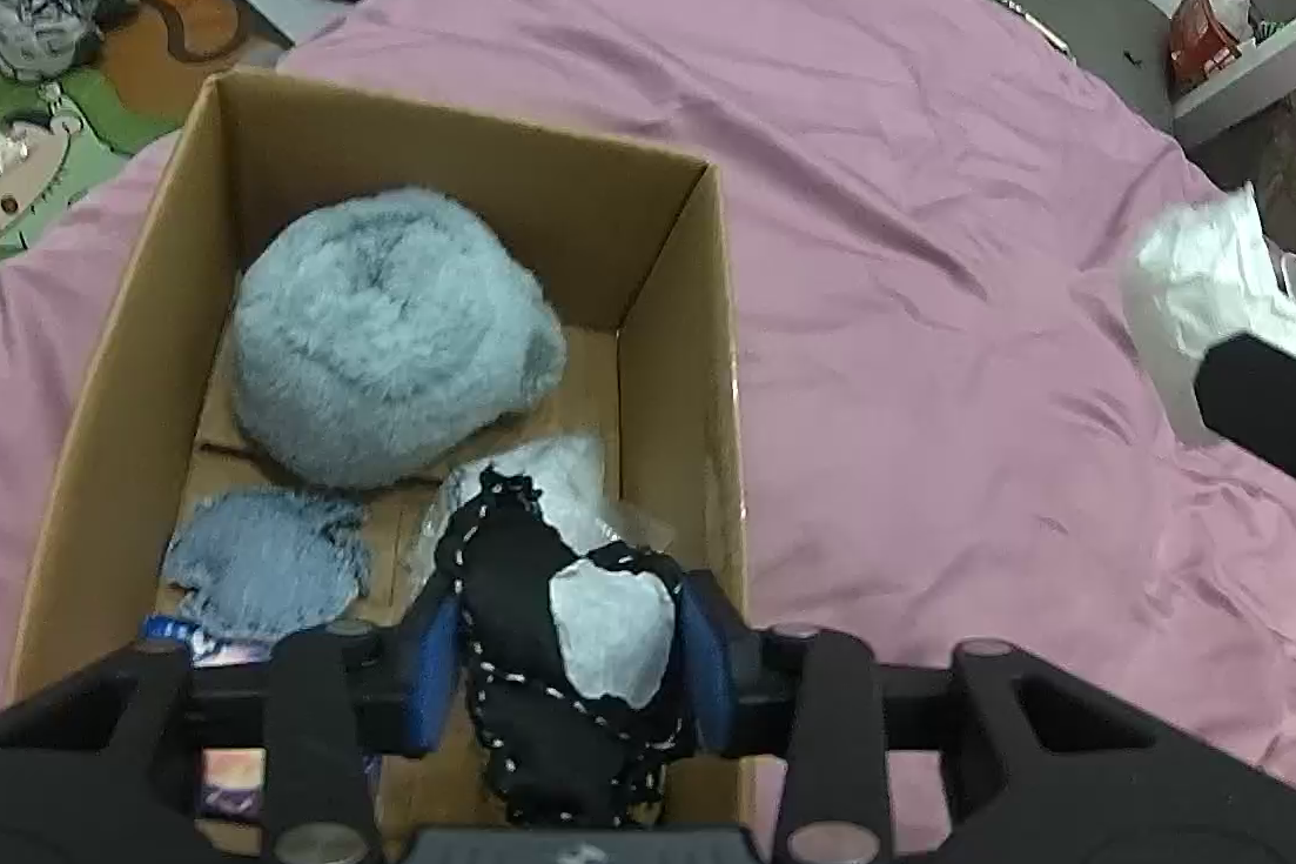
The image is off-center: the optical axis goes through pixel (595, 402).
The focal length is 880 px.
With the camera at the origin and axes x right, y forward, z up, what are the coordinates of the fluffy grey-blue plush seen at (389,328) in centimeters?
-4.9, 22.3, 1.4

